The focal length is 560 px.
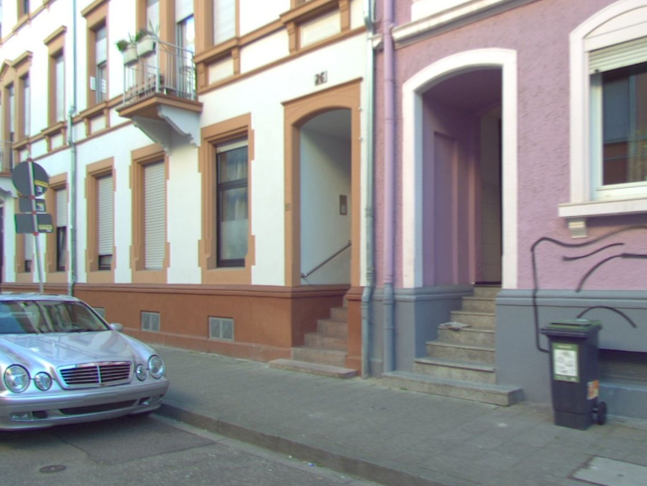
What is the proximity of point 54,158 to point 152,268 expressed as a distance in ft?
19.1

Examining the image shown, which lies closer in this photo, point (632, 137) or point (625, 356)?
point (625, 356)

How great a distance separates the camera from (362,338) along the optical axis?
298 inches

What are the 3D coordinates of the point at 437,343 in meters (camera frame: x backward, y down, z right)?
(-7.08, 1.25, 1.47)

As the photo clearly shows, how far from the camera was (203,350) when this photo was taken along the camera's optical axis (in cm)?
1032

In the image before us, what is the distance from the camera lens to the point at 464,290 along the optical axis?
758 cm

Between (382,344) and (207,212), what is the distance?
4.81 metres

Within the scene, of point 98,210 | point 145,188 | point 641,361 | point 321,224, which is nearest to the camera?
point 641,361

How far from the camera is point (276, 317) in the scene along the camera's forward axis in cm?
888

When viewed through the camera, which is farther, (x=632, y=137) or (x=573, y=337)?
(x=632, y=137)

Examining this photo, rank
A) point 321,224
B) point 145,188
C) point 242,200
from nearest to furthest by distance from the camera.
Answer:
point 321,224 → point 242,200 → point 145,188

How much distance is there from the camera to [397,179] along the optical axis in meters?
7.25

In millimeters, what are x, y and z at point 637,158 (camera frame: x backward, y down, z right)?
(-6469, -996, 3800)

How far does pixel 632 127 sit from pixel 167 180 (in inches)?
342

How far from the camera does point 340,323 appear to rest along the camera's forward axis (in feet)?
29.3

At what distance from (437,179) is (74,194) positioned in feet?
35.4

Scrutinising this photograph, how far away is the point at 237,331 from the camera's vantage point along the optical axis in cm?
962

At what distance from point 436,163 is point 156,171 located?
7.08m

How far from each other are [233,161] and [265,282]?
2945mm

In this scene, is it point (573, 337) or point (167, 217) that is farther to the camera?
point (167, 217)

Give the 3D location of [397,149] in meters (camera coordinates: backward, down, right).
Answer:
(-7.25, -1.16, 0.96)

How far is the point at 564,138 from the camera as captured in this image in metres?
5.58

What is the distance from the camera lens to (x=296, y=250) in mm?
8790
